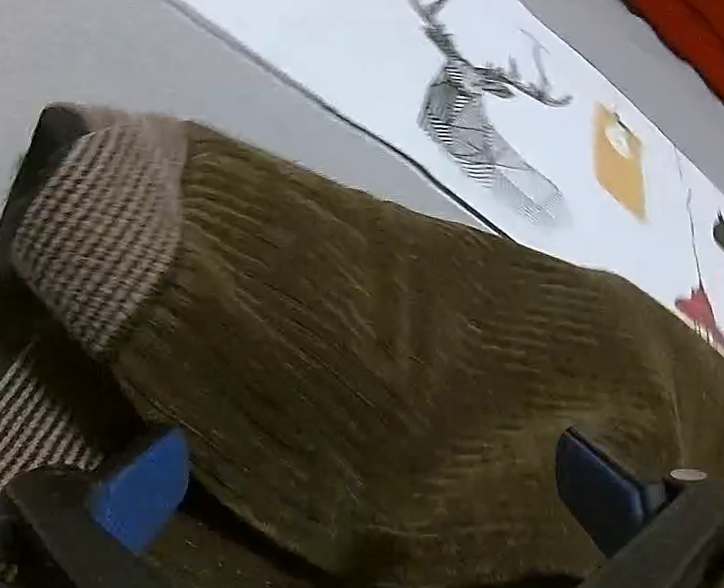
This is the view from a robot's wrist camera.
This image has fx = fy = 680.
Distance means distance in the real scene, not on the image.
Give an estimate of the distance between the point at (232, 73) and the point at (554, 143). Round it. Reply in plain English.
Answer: The actual distance between the point at (232, 73) and the point at (554, 143) is close to 0.25 meters.
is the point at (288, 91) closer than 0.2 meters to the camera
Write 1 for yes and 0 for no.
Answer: 0
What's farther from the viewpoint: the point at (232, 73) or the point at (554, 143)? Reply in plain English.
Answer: Of the two, the point at (232, 73) and the point at (554, 143), the farther is the point at (554, 143).
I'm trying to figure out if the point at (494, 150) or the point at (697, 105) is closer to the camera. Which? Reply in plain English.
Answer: Of the point at (494, 150) and the point at (697, 105), the one in front from the camera's view is the point at (494, 150).
